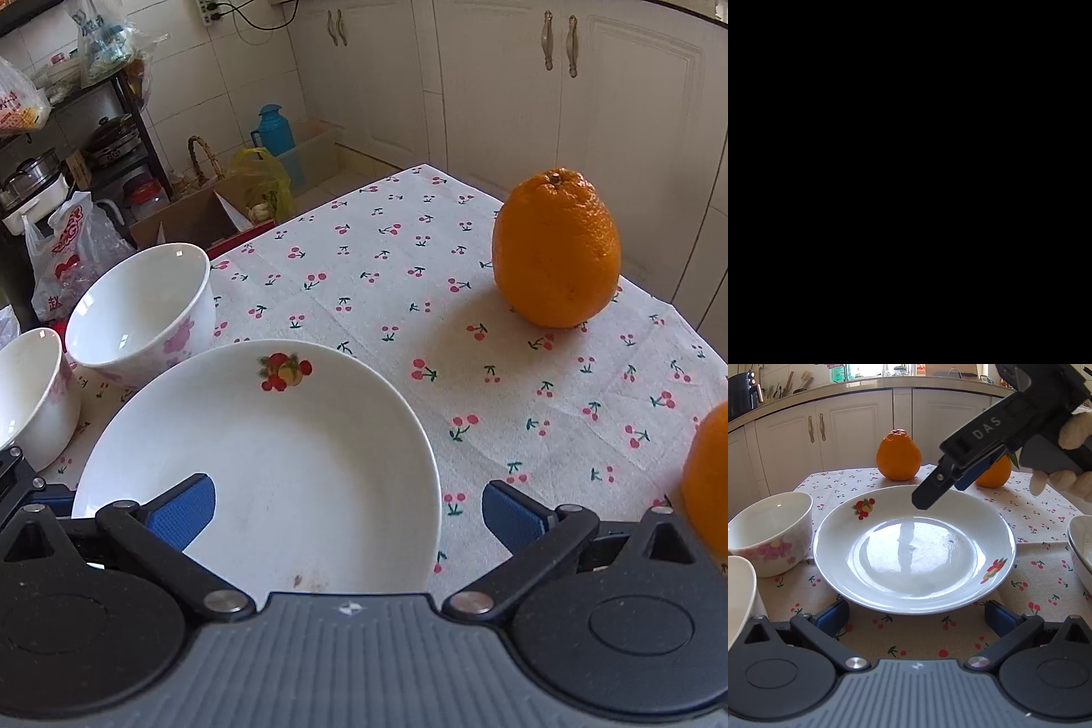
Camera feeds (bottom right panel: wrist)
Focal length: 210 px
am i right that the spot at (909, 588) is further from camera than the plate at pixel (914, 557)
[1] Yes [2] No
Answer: 2
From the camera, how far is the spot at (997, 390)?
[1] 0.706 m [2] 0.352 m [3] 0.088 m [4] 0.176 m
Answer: 1
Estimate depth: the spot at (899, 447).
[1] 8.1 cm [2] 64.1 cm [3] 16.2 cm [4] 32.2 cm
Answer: 4
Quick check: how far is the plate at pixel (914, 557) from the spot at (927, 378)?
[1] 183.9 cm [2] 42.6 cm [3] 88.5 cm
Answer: 3
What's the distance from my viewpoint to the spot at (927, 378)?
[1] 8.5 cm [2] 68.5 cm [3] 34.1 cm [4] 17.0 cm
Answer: 2
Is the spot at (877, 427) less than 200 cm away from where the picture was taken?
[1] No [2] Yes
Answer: 2
